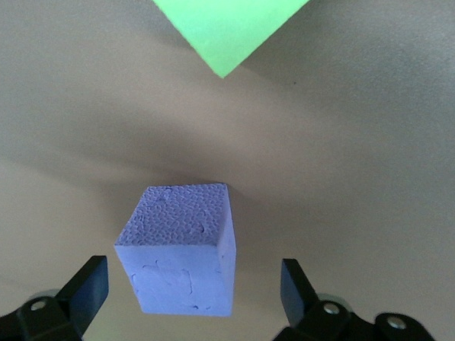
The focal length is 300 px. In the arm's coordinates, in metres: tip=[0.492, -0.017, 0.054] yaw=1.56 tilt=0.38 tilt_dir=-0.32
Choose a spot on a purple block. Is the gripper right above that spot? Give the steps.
Purple block: pixel (181, 257)
Where the gripper would land: (195, 270)
Offset right in the picture ≈ -0.007 m
Offset up in the picture ≈ 0.009 m
Picture right, in the arm's axes = (cos(yaw), sin(yaw)) = (cos(1.56), sin(1.56)) = (0.011, 1.000)
Picture up, in the arm's axes = (-sin(yaw), cos(yaw)) = (-1.000, 0.011)
Move = offset right × picture right + offset up × picture up = -0.007 × (0.011, 1.000) + 0.009 × (-1.000, 0.011) = (-0.009, -0.007) m
New position = tip + move = (0.492, -0.017) + (-0.009, -0.007) = (0.483, -0.024) m
Distance to move = √((-0.009)² + (-0.007)²) = 0.011 m
Lined up (within 0.02 m)? 0.011 < 0.02, so yes
